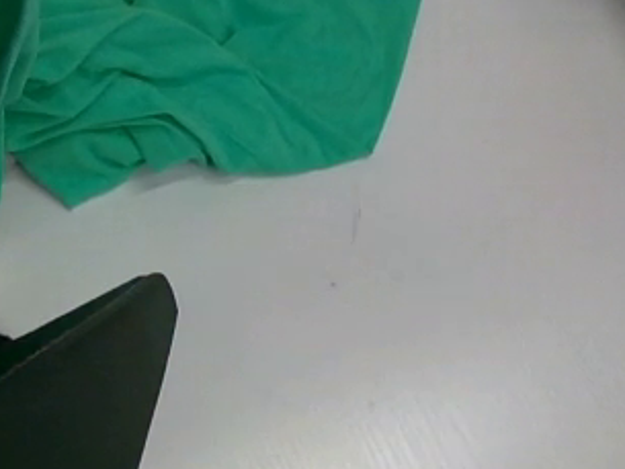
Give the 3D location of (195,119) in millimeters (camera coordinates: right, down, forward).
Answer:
(-65, -65, 464)

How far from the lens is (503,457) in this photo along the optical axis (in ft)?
1.48

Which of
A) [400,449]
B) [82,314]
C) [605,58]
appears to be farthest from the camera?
[605,58]

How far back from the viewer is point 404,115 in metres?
0.54

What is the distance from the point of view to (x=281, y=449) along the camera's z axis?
1.419 ft

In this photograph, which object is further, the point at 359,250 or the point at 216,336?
the point at 359,250

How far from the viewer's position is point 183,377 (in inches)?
17.28

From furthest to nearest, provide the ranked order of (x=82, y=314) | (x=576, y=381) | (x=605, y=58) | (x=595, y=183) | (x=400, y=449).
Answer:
(x=605, y=58) → (x=595, y=183) → (x=576, y=381) → (x=400, y=449) → (x=82, y=314)

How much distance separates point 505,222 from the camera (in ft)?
1.69

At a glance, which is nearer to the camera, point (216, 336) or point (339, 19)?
point (216, 336)

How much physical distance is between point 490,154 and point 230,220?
182 mm

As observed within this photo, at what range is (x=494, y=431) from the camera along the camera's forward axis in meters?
0.46

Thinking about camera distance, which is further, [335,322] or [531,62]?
[531,62]

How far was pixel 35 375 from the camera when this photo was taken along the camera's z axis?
103mm

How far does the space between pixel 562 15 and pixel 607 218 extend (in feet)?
0.58

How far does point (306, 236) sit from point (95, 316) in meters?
0.36

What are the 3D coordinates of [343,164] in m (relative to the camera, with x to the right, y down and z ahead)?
(0.020, -0.044, 0.510)

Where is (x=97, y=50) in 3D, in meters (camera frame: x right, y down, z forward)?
(-0.111, -0.097, 0.431)

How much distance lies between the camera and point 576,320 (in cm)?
49.6

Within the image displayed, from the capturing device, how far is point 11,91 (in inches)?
13.14

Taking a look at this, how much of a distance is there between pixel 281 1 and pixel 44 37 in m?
0.18

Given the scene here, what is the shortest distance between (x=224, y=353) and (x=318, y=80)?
7.43 inches

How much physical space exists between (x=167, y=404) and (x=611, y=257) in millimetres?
296
